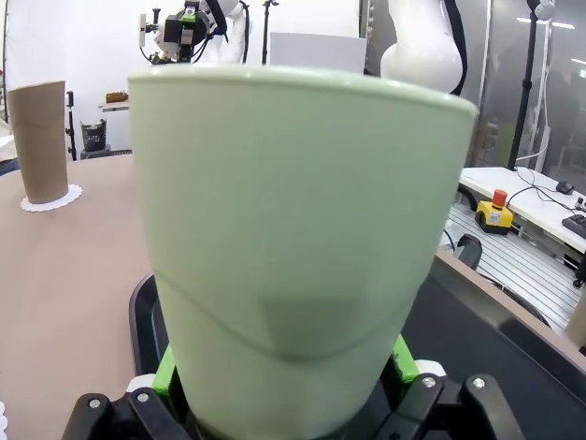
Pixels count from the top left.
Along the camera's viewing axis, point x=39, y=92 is 301 mm out.
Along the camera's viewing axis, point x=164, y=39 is 553 mm out.
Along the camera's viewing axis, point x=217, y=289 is 68 mm out.
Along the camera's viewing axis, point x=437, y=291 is 268 mm out.
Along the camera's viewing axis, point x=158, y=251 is 73 mm out.
